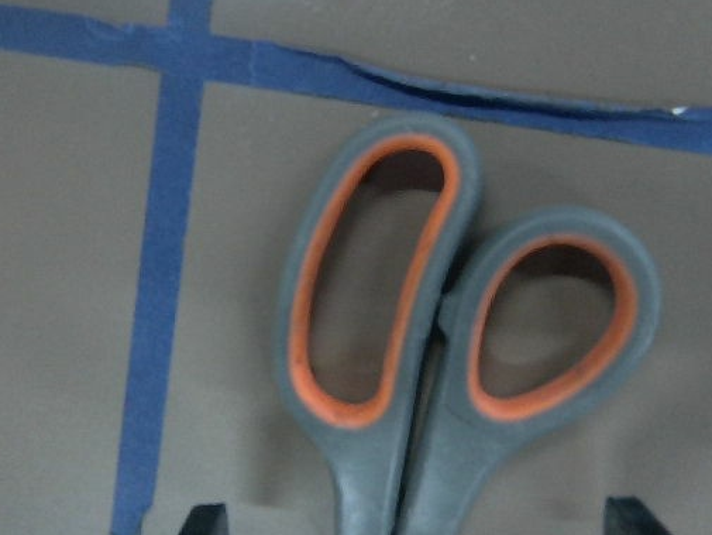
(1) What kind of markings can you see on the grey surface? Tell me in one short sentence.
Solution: Blue strips that look like tape cross each other on the surface.
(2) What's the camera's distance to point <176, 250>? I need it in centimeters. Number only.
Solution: 15.1
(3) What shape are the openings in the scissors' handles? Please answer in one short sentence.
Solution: They are rounded, elongated ovals.
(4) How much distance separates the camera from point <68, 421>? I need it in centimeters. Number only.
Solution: 15.7
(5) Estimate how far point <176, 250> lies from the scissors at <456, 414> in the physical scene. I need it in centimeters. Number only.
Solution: 7.3
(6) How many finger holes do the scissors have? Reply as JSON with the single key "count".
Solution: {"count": 2}
